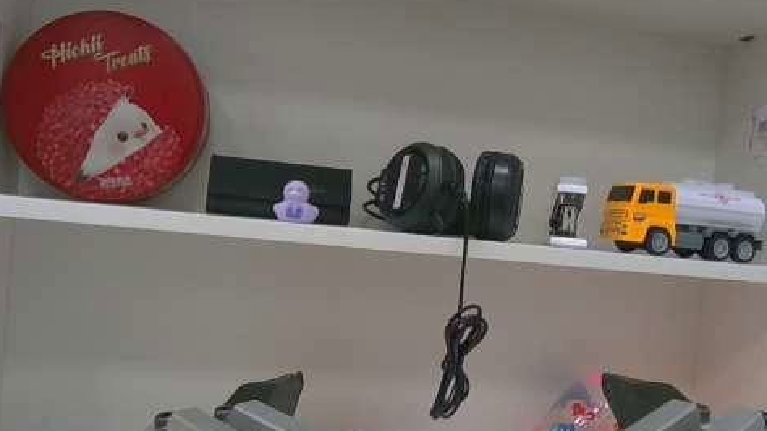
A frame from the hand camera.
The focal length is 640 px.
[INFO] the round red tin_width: 22.2 cm.
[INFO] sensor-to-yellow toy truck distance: 76.9 cm.
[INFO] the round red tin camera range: 71.0 cm.
